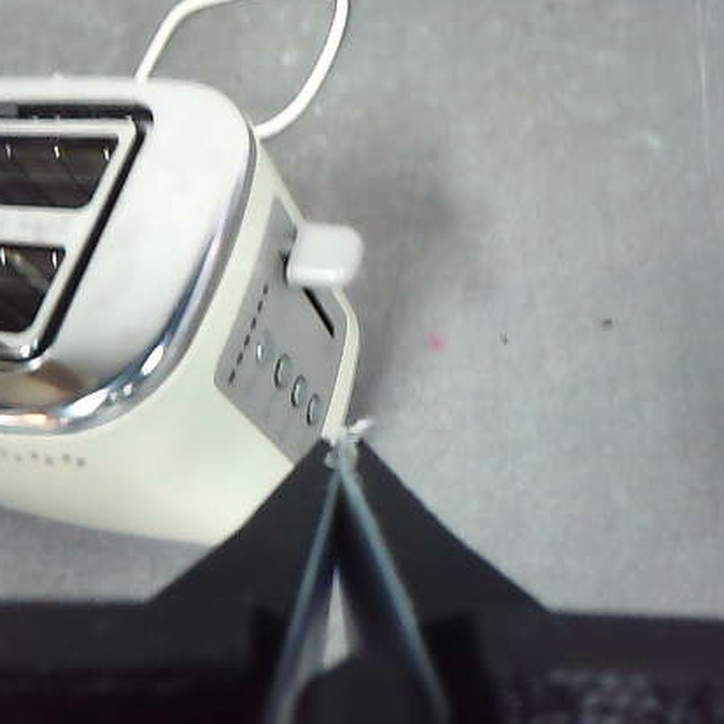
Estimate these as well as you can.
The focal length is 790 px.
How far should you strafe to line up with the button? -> 2.9 centimetres to the left
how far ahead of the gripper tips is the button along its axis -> 17.6 centimetres
